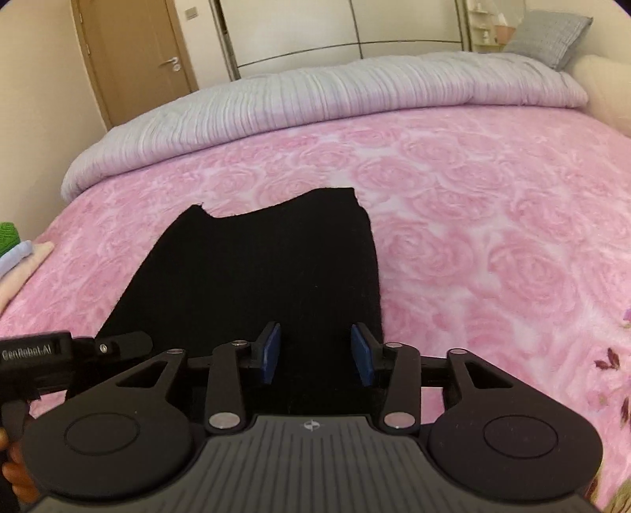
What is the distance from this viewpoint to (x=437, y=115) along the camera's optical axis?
0.640m

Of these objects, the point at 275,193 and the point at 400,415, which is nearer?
the point at 400,415

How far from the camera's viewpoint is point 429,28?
4.833 ft

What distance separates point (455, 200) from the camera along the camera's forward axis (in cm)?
34.0

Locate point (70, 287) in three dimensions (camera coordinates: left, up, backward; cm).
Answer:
(40.4, -3.4, -35.8)

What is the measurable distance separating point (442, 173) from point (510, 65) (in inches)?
30.26

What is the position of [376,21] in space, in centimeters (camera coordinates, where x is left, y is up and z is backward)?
(-41.9, 170.3, -147.0)

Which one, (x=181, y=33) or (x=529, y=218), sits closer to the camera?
(x=529, y=218)

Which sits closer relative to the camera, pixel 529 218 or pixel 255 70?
pixel 529 218

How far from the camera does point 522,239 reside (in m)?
0.254

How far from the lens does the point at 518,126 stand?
0.542 meters

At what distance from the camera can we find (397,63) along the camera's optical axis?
73.4cm

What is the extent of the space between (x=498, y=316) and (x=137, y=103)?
8.391 ft

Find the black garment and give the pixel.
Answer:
[260,276]

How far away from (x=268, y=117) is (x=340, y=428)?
811mm

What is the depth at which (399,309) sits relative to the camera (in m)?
0.222

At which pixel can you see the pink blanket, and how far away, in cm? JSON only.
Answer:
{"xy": [473, 205], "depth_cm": 32.3}

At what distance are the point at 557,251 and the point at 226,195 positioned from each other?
1.591ft

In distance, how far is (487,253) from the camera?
9.87 inches
